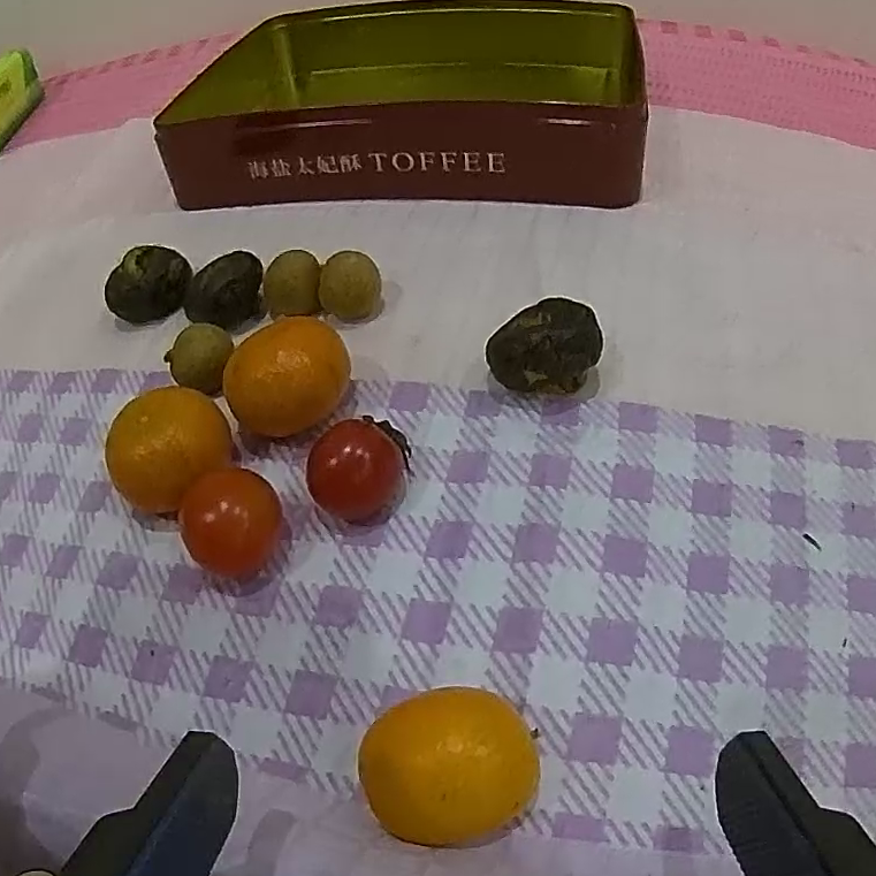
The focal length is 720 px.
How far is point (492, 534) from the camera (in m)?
0.213
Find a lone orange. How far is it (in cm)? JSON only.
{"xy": [451, 764], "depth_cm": 15.2}
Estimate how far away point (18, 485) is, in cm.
23.5
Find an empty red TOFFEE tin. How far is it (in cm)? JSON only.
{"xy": [403, 166], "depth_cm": 28.4}
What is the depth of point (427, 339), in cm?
25.7
